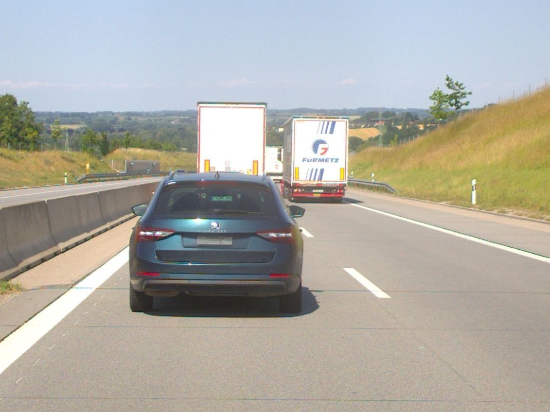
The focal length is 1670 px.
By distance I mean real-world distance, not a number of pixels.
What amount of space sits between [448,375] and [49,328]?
4.63 m

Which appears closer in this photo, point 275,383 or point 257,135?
point 275,383

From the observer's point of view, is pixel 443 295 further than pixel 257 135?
No

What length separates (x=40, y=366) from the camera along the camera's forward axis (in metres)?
12.6

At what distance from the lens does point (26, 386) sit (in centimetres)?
1141

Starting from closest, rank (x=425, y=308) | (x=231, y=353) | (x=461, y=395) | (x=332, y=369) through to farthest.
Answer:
(x=461, y=395), (x=332, y=369), (x=231, y=353), (x=425, y=308)

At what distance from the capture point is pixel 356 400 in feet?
36.3

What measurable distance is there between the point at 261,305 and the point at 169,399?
4.54 meters

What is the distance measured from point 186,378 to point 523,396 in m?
2.43

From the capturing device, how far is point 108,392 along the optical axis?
1118 cm

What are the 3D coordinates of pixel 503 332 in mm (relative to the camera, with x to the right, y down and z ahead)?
(2144, 1181, 15723)

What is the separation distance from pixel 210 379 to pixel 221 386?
1.12 feet

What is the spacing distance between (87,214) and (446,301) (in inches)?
671

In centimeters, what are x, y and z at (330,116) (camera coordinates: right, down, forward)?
(249, -398, 7475)

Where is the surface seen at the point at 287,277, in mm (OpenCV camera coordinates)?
(110, 644, 15180)

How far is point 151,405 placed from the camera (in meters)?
10.6

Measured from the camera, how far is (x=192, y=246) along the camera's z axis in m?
15.2

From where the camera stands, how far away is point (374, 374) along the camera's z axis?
12.3 meters

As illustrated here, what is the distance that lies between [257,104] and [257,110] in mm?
259

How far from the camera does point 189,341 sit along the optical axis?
576 inches

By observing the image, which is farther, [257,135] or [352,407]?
[257,135]

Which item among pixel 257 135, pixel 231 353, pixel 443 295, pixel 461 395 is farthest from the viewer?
pixel 257 135

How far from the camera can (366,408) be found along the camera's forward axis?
34.6ft
